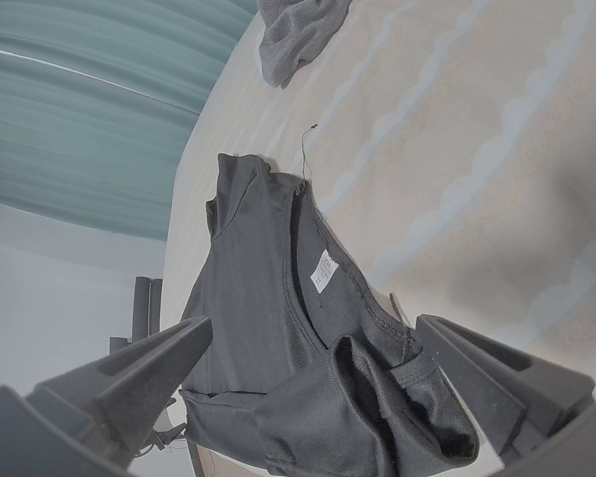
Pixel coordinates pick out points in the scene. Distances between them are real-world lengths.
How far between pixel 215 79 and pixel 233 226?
1.317m

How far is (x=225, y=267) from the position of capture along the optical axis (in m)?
0.343

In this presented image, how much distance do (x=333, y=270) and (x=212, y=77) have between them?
1.499 metres

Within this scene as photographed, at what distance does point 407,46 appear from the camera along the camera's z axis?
13.6 cm

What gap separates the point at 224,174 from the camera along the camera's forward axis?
1.279ft

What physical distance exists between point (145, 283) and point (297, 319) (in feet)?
8.160

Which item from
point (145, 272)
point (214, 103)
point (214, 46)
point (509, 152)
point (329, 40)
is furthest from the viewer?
point (145, 272)

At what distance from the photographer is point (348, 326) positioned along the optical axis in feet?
0.504

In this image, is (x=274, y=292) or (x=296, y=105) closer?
(x=274, y=292)

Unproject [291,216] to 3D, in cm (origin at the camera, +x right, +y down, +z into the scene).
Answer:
(-0.7, -2.1, 22.0)

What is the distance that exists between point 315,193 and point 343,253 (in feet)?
0.224

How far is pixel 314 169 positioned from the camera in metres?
0.214

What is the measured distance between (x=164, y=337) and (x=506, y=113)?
0.196 meters

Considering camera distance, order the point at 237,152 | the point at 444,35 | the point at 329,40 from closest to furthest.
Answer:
the point at 444,35 < the point at 329,40 < the point at 237,152

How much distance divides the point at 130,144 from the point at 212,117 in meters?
1.113

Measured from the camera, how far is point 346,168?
180 millimetres

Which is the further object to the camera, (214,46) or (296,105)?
(214,46)

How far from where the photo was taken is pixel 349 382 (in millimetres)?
124

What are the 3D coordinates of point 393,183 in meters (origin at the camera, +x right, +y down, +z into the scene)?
(0.066, -0.037, 0.144)

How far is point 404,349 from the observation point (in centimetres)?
11.6

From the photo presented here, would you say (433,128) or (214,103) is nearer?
(433,128)

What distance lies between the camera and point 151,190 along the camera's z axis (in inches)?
69.93

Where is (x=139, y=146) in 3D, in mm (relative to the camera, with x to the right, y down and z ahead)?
(-1202, -652, 1378)
